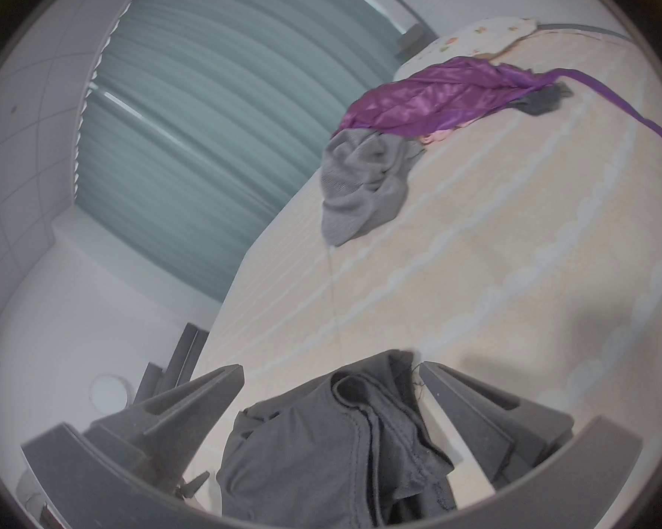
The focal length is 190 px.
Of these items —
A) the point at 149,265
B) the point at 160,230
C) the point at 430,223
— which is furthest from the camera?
the point at 149,265

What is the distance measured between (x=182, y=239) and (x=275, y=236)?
157.2 cm

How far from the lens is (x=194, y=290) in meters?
2.213

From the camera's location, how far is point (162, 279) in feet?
6.381

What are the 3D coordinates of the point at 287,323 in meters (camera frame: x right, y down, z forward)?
(-0.074, 0.100, 0.315)

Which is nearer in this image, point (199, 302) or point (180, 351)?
point (180, 351)

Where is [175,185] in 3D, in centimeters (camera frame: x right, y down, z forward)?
(-138.5, -72.1, 136.5)

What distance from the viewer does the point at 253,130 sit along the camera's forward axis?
3.901 ft

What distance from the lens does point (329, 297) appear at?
26.4 cm

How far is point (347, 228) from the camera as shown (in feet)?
0.948

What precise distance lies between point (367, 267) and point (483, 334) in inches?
5.99

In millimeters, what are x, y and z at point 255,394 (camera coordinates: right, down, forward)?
(-122, 212, 263)

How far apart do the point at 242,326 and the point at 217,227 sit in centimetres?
153.1

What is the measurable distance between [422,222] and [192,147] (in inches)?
70.61

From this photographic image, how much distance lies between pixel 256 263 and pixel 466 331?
871 millimetres

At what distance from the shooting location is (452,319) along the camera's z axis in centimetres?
12.8

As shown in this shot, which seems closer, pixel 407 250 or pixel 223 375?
pixel 223 375

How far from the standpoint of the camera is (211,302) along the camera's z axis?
230.5cm

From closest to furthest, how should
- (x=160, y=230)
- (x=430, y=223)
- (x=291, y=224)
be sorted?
(x=430, y=223)
(x=291, y=224)
(x=160, y=230)

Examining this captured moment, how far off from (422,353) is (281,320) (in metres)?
0.263

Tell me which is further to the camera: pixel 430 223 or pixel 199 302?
pixel 199 302

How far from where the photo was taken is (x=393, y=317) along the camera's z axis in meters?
0.171

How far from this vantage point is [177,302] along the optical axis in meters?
1.962
